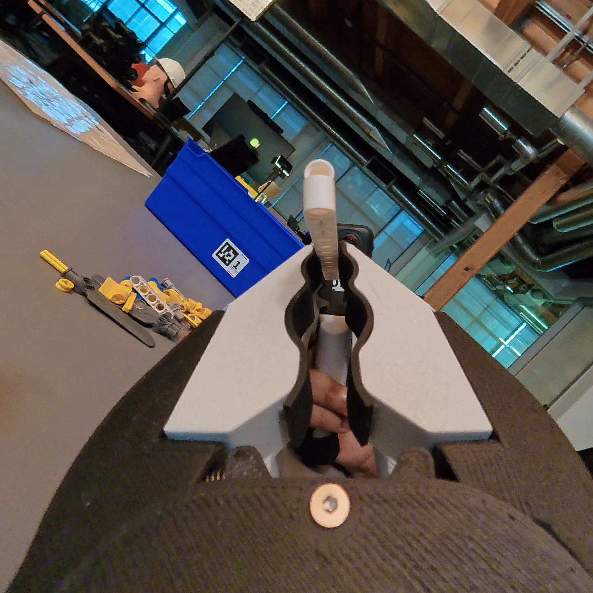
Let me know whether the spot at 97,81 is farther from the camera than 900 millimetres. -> Yes.
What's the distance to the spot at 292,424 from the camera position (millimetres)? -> 73
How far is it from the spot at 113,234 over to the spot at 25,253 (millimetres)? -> 111
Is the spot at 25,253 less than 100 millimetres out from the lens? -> No.
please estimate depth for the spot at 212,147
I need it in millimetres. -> 3404
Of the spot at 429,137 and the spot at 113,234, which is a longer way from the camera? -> spot at 429,137
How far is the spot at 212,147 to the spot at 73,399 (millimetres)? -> 3680
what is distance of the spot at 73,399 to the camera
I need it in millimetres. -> 151
